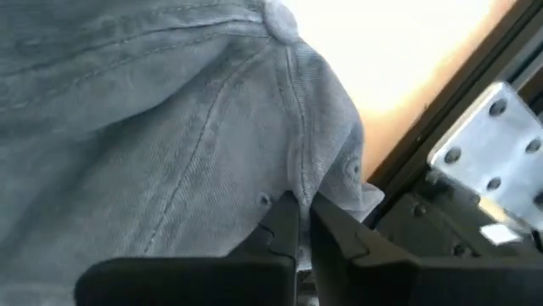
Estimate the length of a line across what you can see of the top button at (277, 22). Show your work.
Real size ≈ 1.3 cm
Opposite edges: (266, 26), (293, 17)
Size in the image = √((293 - 266)² + (26 - 17)²) = 28 px
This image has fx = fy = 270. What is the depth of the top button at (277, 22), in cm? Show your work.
Depth = focal length × real size / size in the image = 270 × 1.3 / 28 = 12.5 cm
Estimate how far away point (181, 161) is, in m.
0.12
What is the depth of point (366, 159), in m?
0.17
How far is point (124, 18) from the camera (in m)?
0.10
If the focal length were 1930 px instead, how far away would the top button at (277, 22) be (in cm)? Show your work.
Depth = focal length × real size / size in the image = 1930 × 1.3 / 28 = 89.6 cm
